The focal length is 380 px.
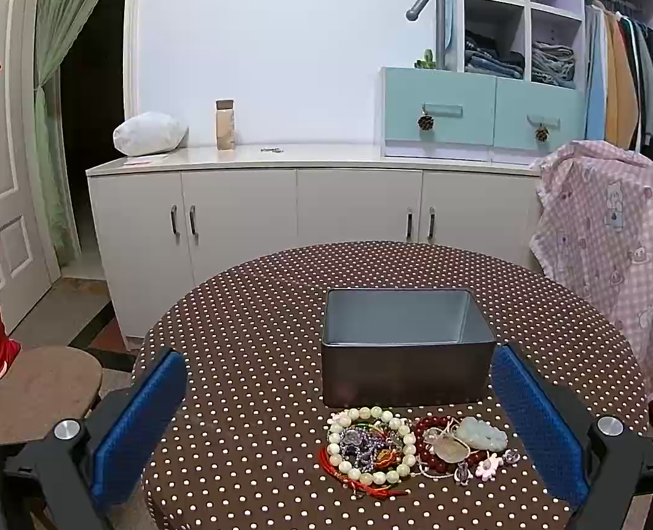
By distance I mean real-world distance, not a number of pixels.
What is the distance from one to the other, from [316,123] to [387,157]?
0.456 m

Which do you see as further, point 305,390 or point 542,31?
point 542,31

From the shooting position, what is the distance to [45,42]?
1.438 metres

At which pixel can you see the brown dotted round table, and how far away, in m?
[277, 527], 0.201 m

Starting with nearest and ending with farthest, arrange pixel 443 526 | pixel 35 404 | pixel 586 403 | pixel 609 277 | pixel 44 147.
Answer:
1. pixel 443 526
2. pixel 586 403
3. pixel 35 404
4. pixel 609 277
5. pixel 44 147

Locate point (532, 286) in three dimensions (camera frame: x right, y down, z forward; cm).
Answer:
(29.5, 3.5, 48.9)

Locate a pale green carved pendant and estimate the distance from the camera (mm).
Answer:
(482, 435), 251 mm

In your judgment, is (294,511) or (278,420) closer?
(294,511)

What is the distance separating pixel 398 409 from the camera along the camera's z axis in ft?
0.990

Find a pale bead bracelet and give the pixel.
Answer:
(372, 447)

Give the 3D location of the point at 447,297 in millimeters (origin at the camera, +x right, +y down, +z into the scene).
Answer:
(113, 31, 345)

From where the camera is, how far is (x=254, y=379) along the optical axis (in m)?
0.340

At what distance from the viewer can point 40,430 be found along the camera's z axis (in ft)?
1.676

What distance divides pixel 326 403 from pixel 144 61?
1.685m

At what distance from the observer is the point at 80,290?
185.8cm

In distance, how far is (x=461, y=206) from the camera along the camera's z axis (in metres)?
1.103

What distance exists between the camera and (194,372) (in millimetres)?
343

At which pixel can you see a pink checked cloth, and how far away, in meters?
(645, 244), 0.640 meters

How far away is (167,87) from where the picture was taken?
142.8cm

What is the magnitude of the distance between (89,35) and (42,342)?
1699 mm

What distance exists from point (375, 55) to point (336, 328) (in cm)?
136.1

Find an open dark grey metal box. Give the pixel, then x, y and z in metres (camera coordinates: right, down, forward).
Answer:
[406, 345], at (0.059, 0.061, 0.278)
